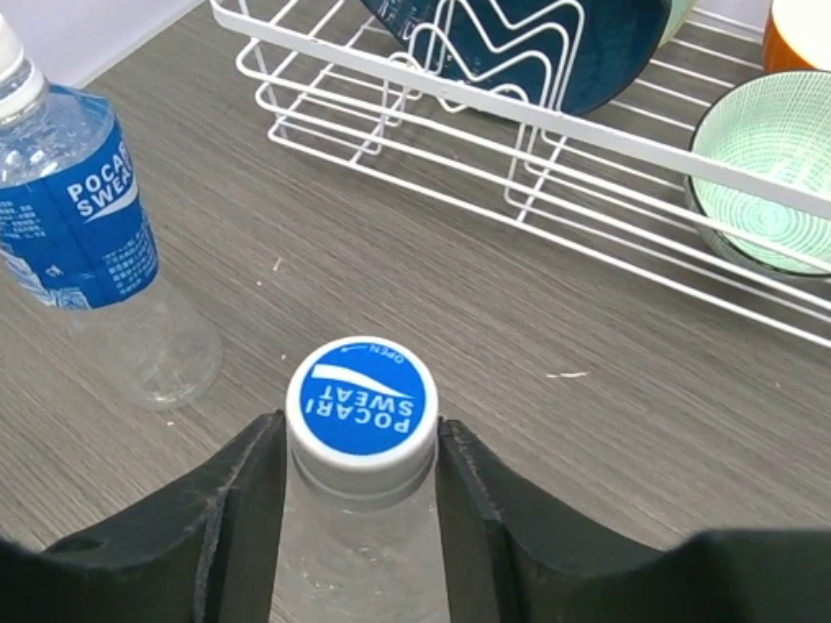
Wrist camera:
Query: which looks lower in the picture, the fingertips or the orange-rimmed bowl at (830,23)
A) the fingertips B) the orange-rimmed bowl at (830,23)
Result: A) the fingertips
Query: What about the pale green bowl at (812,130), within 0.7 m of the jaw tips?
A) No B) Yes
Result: B) Yes
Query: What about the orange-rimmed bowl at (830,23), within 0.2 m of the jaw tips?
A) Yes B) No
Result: B) No
